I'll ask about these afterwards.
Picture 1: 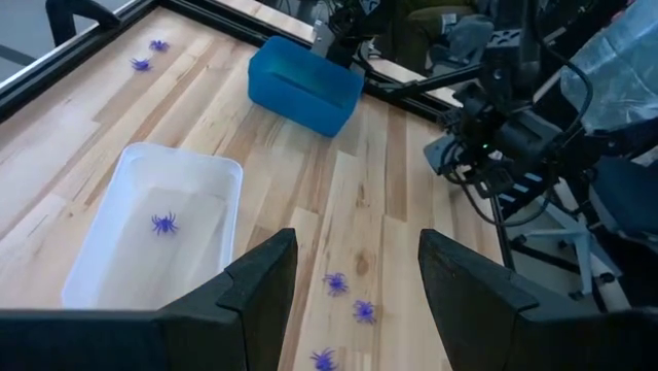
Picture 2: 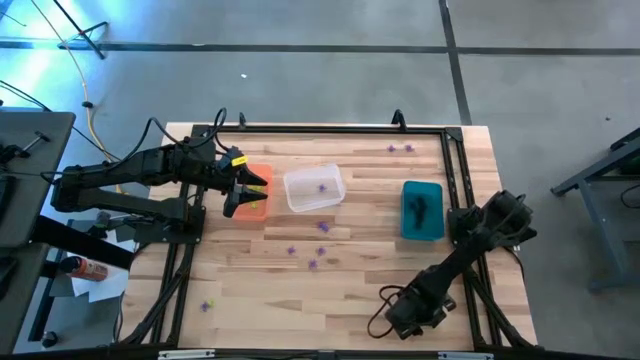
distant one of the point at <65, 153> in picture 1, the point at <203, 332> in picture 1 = point at <65, 153> in picture 1
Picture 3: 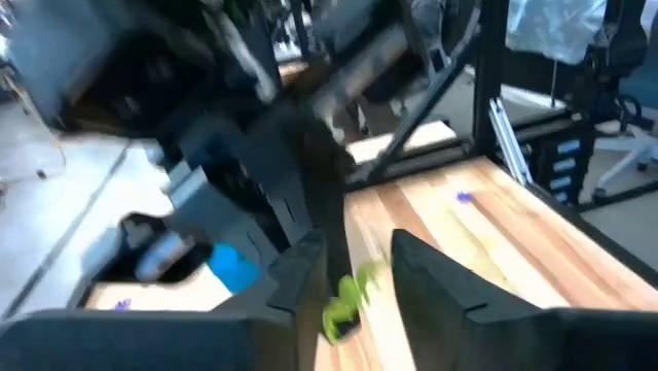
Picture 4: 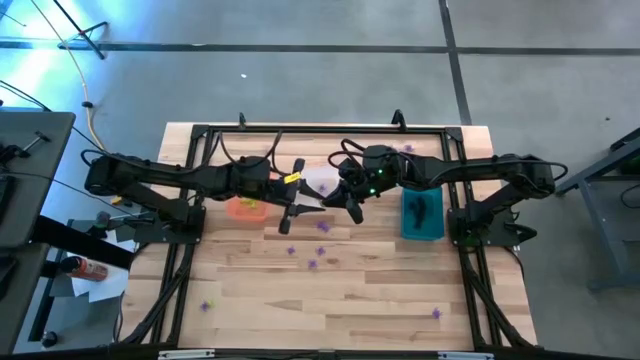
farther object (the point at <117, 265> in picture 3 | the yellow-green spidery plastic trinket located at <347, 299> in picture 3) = point at <117, 265> in picture 3
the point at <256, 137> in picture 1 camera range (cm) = 52.4
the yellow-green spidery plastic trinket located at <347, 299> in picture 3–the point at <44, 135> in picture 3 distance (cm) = 575.1
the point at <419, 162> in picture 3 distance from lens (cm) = 63.8
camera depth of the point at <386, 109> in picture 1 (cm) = 70.8
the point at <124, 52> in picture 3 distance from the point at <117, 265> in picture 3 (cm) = 10.8
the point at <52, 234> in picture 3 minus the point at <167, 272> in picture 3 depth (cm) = 222.0
